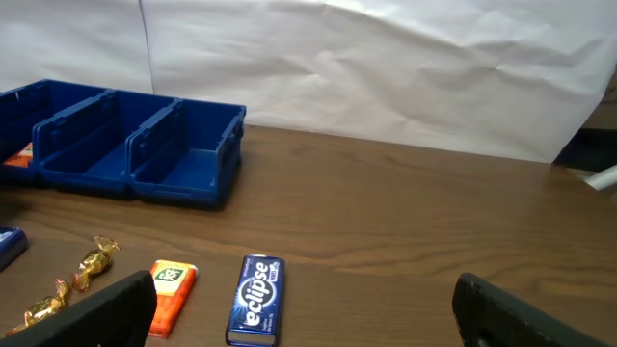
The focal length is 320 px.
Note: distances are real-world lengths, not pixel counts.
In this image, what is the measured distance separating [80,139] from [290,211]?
27.8 centimetres

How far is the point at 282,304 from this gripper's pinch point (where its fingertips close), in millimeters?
201

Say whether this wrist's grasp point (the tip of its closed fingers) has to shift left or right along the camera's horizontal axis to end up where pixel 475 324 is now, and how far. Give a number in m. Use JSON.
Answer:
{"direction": "right", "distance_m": 0.043}

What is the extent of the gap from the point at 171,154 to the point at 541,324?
1.435ft

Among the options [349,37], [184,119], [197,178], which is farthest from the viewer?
[349,37]

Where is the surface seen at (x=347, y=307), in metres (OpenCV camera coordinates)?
(0.037, 0.120, 0.286)

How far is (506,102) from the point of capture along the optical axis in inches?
22.83

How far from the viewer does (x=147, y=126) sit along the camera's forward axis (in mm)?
363

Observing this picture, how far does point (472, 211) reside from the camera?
1.490 feet

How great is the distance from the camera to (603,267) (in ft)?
1.255

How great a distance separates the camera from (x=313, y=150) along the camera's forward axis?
0.557m

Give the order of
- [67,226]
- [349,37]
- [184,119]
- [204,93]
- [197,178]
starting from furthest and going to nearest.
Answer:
[204,93] > [349,37] > [184,119] > [197,178] > [67,226]

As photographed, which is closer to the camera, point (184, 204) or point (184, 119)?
point (184, 204)

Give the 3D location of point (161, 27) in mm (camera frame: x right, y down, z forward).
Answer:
(-240, -247, 518)

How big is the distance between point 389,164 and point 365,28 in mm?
227

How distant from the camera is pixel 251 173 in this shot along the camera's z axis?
466 millimetres

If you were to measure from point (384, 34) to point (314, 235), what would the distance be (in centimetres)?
35.5

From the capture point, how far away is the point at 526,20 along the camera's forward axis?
0.505 metres

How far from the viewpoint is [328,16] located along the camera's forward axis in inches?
19.67

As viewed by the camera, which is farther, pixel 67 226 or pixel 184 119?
pixel 184 119

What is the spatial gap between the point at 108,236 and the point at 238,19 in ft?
1.235

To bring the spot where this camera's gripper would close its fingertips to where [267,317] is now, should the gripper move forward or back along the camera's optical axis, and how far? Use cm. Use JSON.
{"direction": "forward", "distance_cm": 14.1}

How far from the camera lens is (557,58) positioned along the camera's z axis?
0.536 meters

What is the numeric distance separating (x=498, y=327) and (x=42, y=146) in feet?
1.417

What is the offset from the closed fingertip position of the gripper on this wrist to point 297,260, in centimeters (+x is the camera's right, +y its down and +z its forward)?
(-1.0, 5.7, 22.9)

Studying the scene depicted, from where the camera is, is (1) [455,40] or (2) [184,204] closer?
(2) [184,204]

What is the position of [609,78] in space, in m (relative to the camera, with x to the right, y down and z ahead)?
(0.534, -0.173, 0.553)
